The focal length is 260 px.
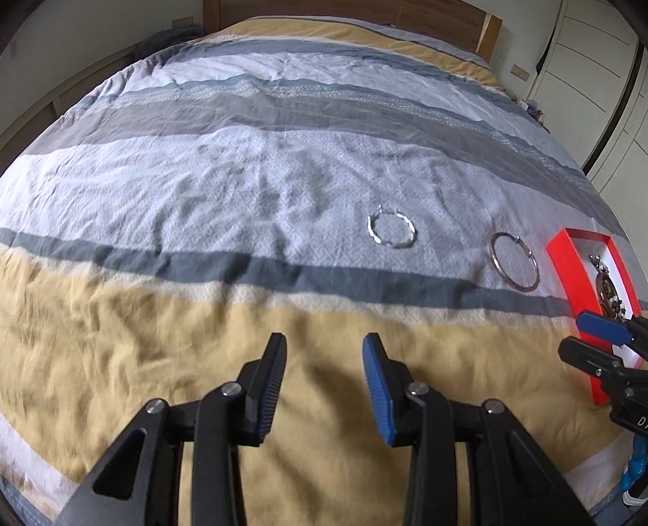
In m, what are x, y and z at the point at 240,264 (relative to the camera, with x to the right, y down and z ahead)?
(-0.057, 0.001, 0.172)

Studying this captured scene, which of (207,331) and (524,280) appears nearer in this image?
(207,331)

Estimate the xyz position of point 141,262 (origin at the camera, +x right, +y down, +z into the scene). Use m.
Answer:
(-0.138, -0.001, 0.163)

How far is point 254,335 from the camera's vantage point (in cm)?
14.5

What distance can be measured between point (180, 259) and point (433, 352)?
184 mm

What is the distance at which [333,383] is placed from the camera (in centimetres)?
13.4

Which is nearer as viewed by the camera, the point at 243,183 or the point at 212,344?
the point at 212,344

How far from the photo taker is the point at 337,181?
0.228 meters

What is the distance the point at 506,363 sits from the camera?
146 mm

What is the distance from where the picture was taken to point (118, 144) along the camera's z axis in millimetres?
252

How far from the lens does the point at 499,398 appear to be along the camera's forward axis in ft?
0.427

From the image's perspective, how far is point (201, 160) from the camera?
0.230 m

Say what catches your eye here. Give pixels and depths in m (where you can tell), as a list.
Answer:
- red box (568, 275)
- wooden headboard (350, 2)
- larger plain silver bangle (513, 267)
- bed (243, 164): 0.229 m
- small twisted silver bracelet (391, 231)

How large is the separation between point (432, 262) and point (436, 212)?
0.062m

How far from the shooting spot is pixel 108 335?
0.412ft

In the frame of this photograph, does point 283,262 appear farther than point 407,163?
No

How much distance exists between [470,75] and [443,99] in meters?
0.796

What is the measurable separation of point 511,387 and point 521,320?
0.065 m
